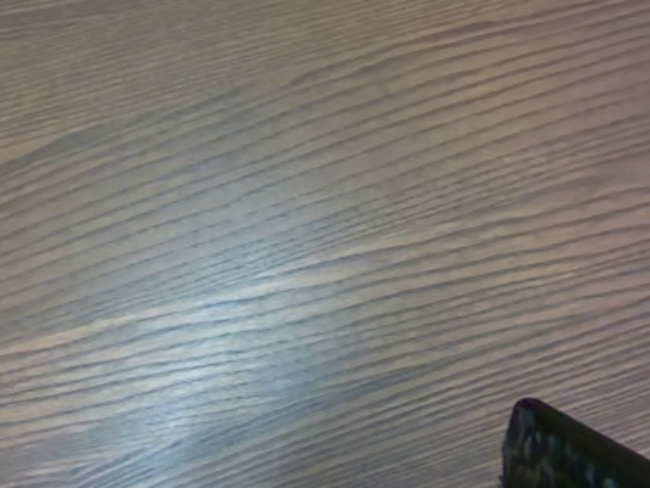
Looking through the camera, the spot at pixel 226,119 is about 13.7 inches away.
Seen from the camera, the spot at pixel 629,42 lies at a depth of 15.4 inches.
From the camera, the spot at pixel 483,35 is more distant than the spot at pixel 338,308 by 2.2 inches.
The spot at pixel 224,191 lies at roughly 13.2 inches from the camera.
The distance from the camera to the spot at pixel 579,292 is 13.5 inches.
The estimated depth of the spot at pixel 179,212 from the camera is 12.9 inches.
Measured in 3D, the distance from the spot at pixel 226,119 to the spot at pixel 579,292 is 8.9 inches.
